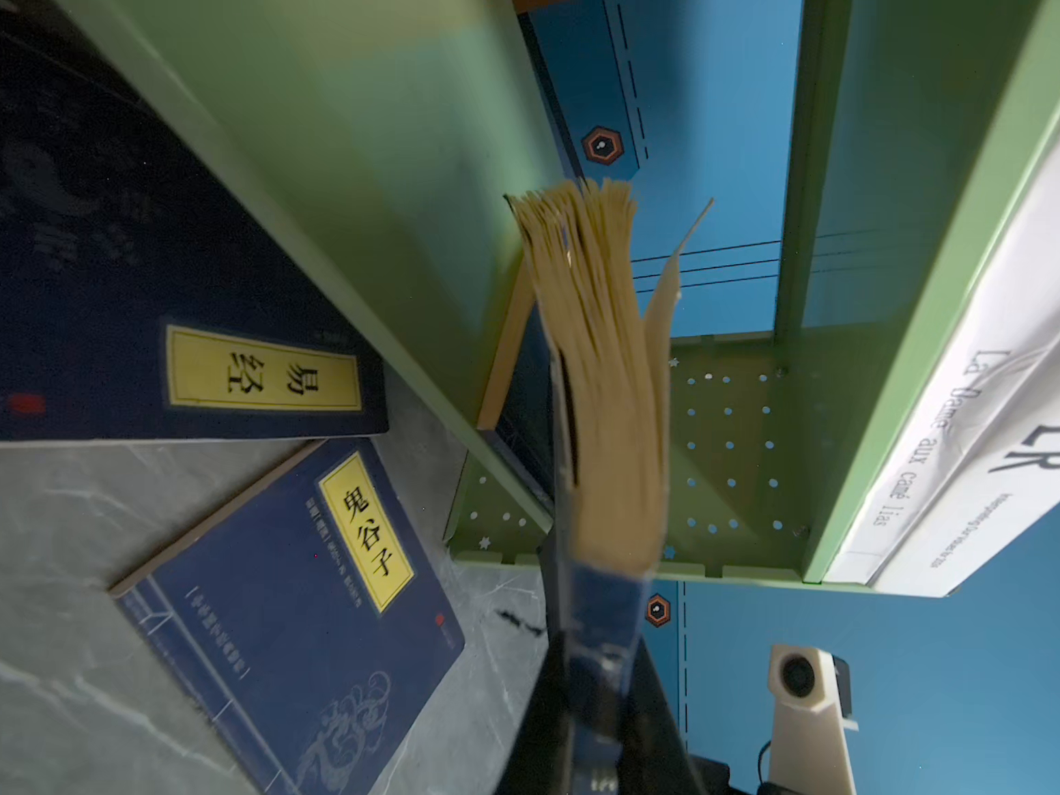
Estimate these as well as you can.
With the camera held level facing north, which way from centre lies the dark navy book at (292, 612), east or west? west
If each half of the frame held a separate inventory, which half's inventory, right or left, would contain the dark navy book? left
